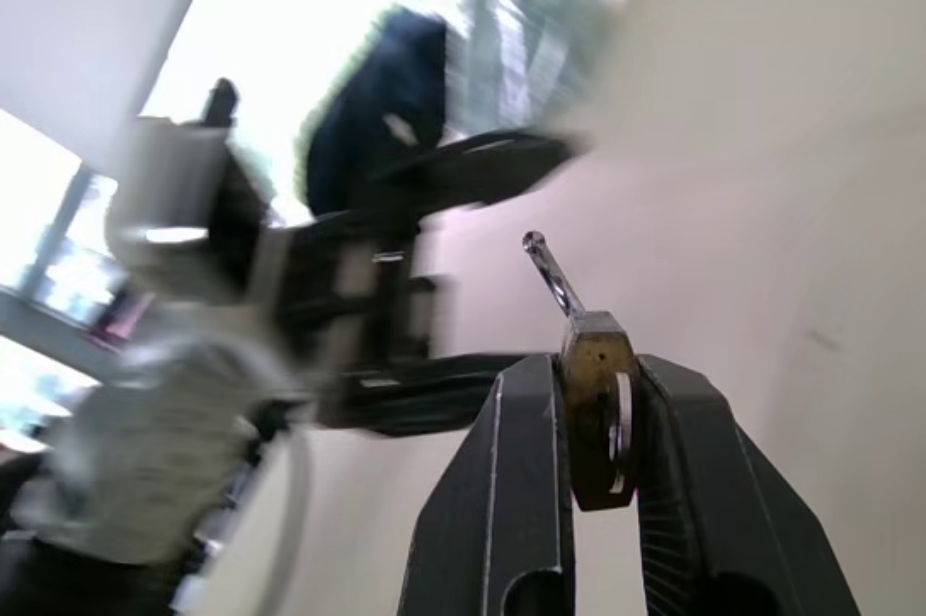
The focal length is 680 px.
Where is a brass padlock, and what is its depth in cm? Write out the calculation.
Position in the image: (598, 410)
Opposite edges: (558, 373), (637, 357)
Size in pixels = √((637 − 558)² + (373 − 357)²) = 81 px
Real size ≈ 1.1 cm
Depth = focal length × real size ÷ size in pixels = 680 × 1.1 ÷ 81 = 9.2 cm
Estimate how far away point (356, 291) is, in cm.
20.8
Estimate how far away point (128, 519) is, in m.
0.238
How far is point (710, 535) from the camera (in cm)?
6.3
